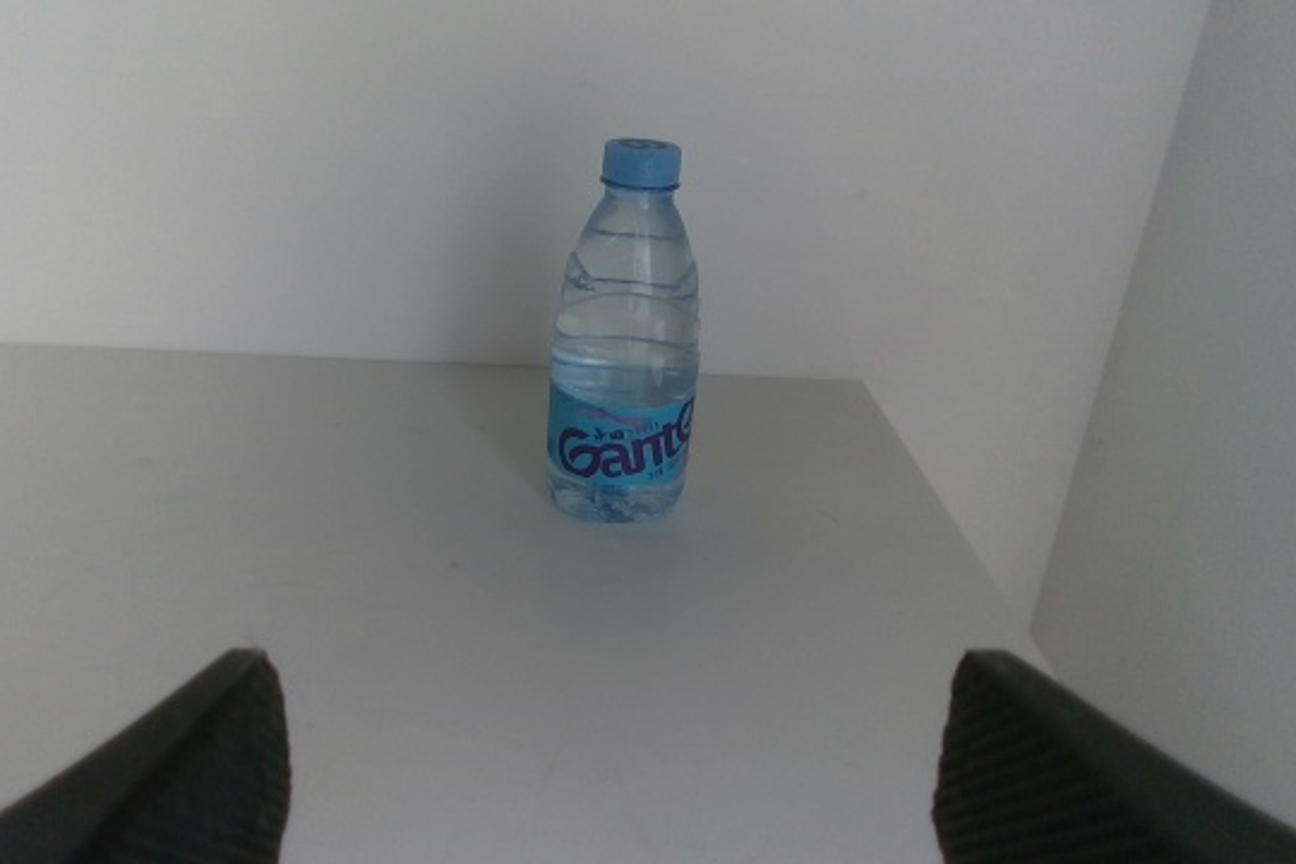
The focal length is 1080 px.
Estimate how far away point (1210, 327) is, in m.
0.59
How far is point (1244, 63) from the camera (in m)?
0.57
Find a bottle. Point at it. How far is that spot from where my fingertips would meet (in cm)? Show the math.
Where the fingertips would meet: at (623, 719), depth ≈ 11.9 cm
Bottle: at (625, 337), depth ≈ 47.2 cm
Forward = object depth - fingertip depth = 47.2 - 11.9 = 35.3 cm
Right of the fingertips ≈ 2.0 cm
Down from the fingertips ≈ -7.2 cm
Distance = √(forward² + right² + down²) = √(35.3² + 2.0² + (-7.2)²) = 36.1 cm
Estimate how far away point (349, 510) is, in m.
0.50
